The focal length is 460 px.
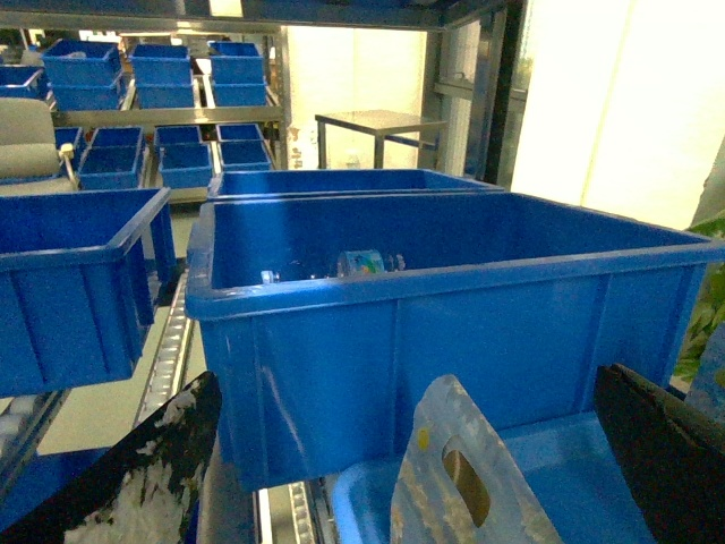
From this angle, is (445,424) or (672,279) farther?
(672,279)

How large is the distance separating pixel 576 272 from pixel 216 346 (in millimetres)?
273

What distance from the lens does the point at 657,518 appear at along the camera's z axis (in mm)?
84

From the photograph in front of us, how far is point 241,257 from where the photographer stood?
0.608 m

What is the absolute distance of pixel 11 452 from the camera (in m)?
0.448

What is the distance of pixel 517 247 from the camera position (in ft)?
2.288

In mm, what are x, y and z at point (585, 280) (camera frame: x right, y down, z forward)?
(173, 1, 373)

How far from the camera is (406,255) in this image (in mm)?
689

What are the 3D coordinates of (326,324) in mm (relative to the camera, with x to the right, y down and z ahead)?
(-31, 31, 308)

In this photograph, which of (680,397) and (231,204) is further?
(231,204)

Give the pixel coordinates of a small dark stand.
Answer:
[380,119]

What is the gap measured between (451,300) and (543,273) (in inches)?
3.03

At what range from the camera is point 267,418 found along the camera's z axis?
0.321 m

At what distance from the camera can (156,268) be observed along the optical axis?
76.8 centimetres

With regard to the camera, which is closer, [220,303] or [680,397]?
[220,303]

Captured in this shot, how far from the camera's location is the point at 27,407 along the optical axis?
50.2 centimetres

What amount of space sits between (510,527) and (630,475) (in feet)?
0.335

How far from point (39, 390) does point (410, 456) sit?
1.569 feet
